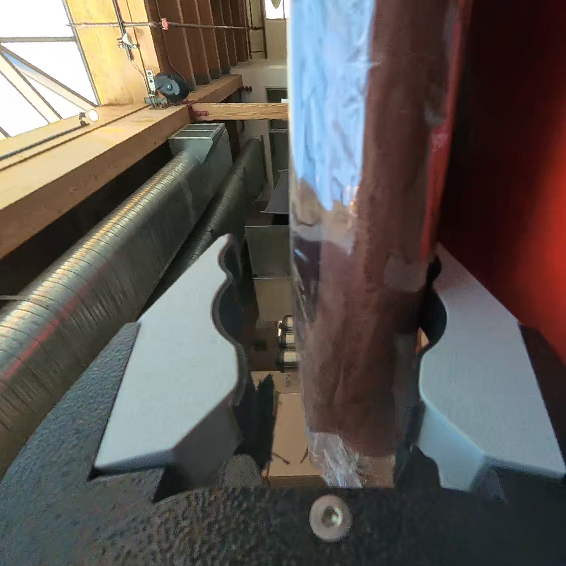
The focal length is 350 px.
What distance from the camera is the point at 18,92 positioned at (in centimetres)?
420.6

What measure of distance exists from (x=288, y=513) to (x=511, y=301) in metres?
0.11

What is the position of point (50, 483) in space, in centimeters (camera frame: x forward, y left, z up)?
(6.3, 3.7, -3.3)

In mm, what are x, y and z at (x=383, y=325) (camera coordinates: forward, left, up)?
(96, -29, -12)

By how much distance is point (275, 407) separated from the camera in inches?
91.53

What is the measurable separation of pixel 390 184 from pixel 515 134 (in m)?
0.06

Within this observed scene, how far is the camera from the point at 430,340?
0.10m

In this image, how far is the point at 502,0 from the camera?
0.324 feet

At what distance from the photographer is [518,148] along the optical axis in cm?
10.4

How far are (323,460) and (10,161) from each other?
342.6cm

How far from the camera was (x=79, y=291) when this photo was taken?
7.381ft

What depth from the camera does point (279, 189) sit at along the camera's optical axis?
169.48 inches

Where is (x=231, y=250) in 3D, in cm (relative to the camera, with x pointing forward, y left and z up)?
(12.6, 1.6, 1.2)

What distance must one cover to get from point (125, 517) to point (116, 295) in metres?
2.77

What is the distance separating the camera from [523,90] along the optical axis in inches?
3.89

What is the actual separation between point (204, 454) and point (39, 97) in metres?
5.32

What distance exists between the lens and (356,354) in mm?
102
